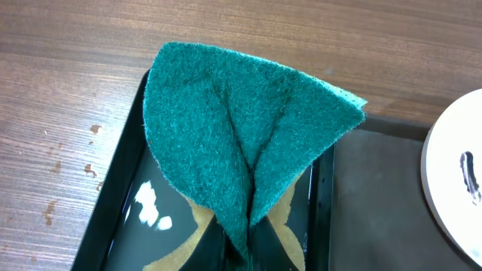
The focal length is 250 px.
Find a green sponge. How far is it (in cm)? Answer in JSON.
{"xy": [245, 117], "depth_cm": 8.0}
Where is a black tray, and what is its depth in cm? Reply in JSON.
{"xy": [123, 245], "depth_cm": 21.5}
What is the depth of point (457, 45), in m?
0.316
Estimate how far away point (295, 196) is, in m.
0.234
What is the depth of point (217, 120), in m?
0.080
